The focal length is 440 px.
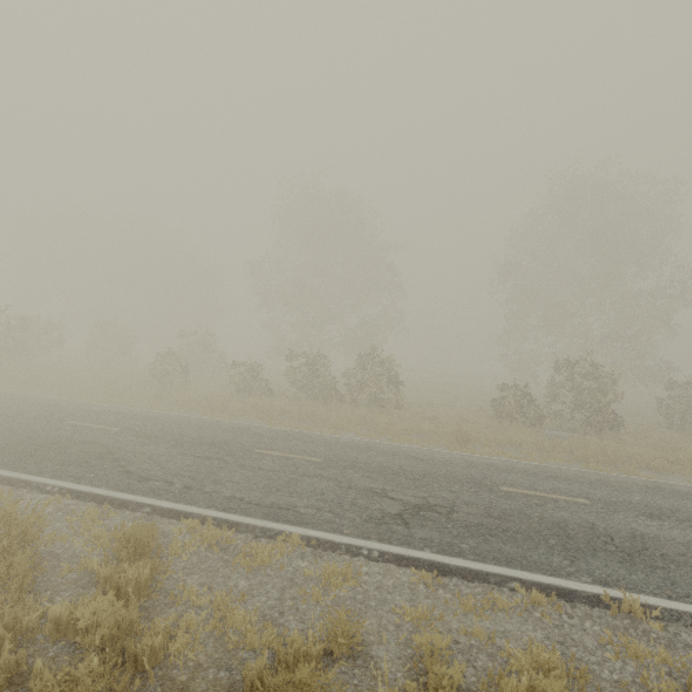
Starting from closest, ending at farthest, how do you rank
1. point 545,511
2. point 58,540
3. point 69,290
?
1. point 58,540
2. point 545,511
3. point 69,290

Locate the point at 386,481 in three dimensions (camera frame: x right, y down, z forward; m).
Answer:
(0.87, 2.87, 9.64)

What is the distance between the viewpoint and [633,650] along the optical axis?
16.2ft

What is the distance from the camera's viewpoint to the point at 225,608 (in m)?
5.26

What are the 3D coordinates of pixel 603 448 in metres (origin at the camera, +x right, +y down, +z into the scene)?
(9.41, 3.69, 16.29)

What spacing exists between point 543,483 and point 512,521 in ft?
9.65

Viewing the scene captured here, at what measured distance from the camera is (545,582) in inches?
242

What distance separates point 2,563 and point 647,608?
7.81m

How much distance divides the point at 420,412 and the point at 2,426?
14883mm

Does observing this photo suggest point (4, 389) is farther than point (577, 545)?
Yes

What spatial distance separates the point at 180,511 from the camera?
753cm

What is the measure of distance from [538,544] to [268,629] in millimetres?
4604

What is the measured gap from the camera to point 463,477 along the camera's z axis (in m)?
10.4

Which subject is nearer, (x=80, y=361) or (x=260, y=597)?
(x=260, y=597)

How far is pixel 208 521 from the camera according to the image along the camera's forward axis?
719 centimetres

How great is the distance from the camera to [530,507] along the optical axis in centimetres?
876

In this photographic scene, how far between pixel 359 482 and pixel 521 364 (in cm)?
3150

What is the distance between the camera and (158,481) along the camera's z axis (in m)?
8.66

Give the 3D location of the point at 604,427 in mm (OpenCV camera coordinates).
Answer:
(11434, 3553, 19621)

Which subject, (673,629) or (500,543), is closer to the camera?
(673,629)

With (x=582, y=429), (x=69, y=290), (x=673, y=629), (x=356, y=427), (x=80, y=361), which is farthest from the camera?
(x=69, y=290)
